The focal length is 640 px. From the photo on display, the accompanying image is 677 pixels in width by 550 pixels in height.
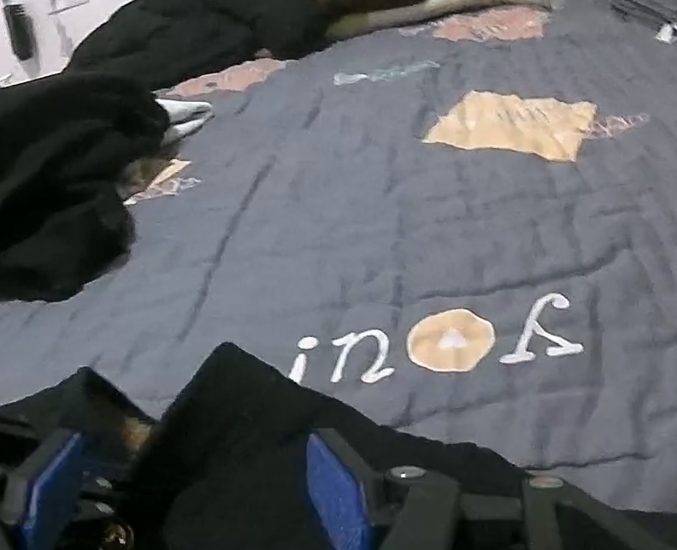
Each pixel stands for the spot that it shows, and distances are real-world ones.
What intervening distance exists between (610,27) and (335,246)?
0.804m

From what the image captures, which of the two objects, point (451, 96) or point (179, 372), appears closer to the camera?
point (179, 372)

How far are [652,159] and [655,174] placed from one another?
36 mm

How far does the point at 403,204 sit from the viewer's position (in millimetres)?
601

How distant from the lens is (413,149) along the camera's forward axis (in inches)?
28.38

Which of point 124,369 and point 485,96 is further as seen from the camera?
point 485,96

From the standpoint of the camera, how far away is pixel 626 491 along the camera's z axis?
0.283m

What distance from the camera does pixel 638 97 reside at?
0.728m

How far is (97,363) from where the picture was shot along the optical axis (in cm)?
46.7

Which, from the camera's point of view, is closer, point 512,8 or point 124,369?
point 124,369

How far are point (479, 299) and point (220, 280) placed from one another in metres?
0.226

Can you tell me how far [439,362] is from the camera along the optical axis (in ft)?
1.305

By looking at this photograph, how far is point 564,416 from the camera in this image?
1.101ft

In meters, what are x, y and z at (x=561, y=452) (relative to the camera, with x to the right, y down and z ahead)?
(0.121, 0.091, 0.315)

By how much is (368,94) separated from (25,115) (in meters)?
0.488

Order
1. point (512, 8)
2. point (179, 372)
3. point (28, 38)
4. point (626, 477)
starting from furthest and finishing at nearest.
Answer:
point (28, 38) → point (512, 8) → point (179, 372) → point (626, 477)

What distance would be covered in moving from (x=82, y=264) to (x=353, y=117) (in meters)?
0.428

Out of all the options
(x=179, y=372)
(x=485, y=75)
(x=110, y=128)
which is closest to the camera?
(x=179, y=372)

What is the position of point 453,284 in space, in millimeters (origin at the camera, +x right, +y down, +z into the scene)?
(86, 7, 471)

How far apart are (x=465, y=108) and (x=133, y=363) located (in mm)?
553

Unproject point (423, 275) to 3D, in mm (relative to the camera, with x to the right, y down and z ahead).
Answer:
(66, 0, 489)

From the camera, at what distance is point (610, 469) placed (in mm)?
297

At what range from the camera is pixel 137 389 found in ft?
1.411
